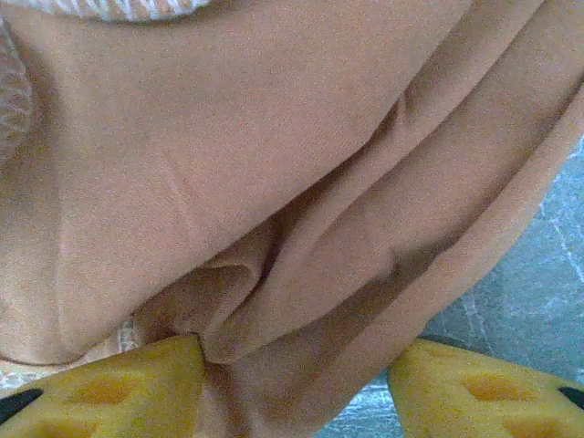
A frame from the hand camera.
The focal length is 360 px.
I'm the arm. In my wrist camera, how far is the shirt at (229, 164) above or below where I'm pointing? A rough figure will do.
=> Up: 5 centimetres.
Is the shirt at (229, 164) sitting left or right of the fingertips?
=> Left.
